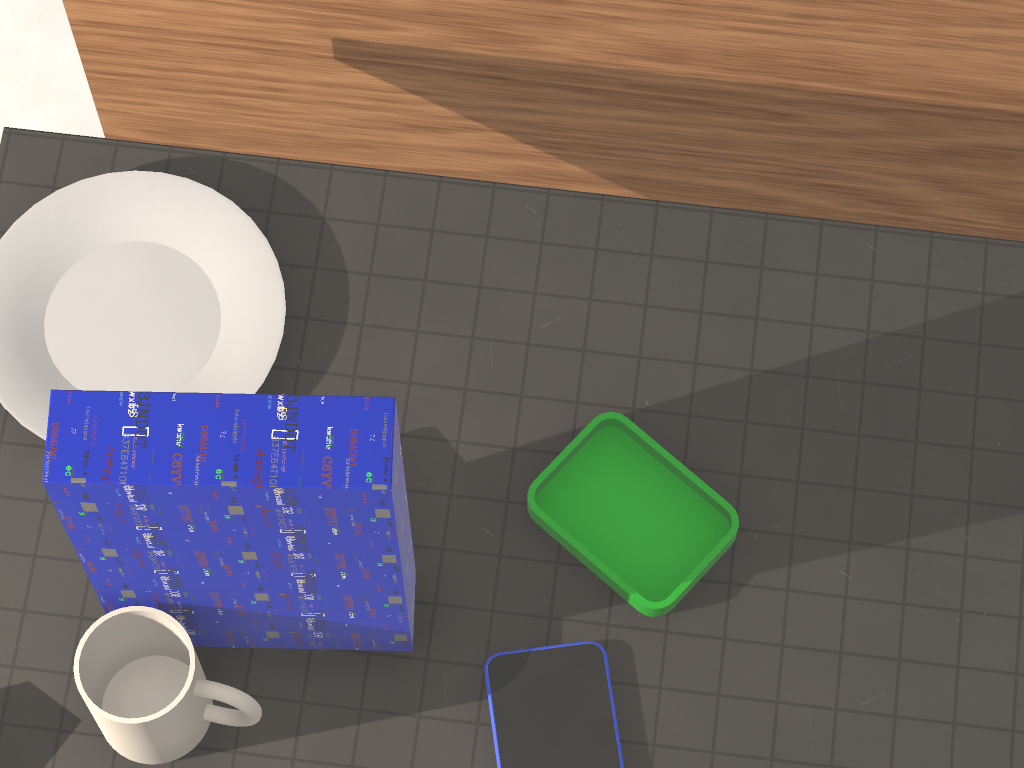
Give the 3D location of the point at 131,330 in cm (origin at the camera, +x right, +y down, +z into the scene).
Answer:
(-24.2, -3.4, 173.8)

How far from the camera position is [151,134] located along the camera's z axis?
84.84 inches

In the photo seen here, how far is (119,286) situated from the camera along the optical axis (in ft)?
5.739

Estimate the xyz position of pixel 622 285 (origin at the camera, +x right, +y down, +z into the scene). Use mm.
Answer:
(71, -63, 1753)

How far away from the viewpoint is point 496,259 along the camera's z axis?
176.0 cm

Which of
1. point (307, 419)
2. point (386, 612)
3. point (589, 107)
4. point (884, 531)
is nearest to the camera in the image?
point (307, 419)

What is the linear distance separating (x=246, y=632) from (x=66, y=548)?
0.137 meters

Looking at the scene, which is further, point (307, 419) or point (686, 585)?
point (686, 585)

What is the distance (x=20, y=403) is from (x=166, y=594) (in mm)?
208

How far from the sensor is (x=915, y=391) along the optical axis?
1.726 m

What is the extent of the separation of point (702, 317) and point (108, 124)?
24.32 inches

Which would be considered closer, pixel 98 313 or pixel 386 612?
pixel 386 612

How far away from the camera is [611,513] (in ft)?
5.554

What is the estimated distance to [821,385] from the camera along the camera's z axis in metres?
1.727

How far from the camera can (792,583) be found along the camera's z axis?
167.9 centimetres

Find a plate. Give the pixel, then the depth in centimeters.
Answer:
[135,294], 174.7 centimeters

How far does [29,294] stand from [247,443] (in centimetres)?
39.7

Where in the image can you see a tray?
(632, 514)

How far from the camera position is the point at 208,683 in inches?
61.79
